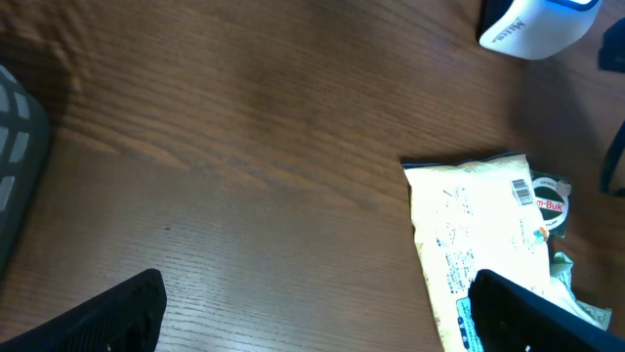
[INFO] depth at the green packet located at (552,186) (cm): 33.2
[INFO] the green packet located at (552,186) left/right of gripper: right
